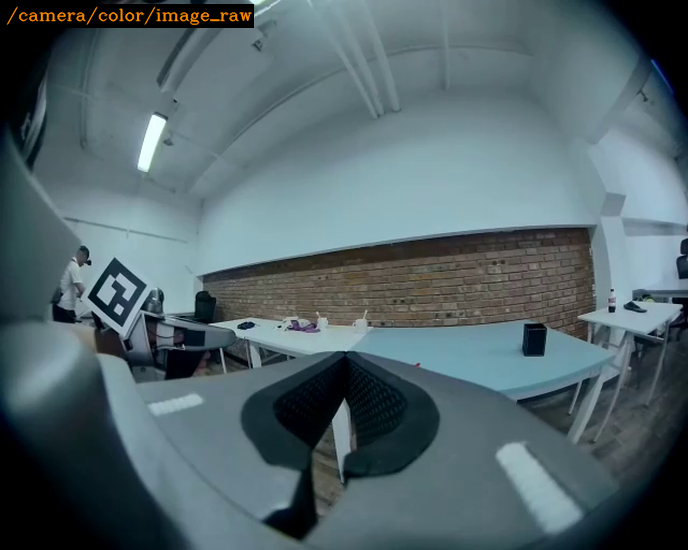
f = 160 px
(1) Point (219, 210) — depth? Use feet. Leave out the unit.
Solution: 7.3
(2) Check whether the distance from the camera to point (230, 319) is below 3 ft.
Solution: No
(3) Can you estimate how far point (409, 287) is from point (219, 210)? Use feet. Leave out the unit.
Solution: 10.0
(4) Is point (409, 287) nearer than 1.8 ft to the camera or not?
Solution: No
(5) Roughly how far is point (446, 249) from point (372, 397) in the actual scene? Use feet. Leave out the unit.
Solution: 4.1
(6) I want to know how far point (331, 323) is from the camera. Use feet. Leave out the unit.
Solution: 4.6
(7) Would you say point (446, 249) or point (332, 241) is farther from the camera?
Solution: point (332, 241)
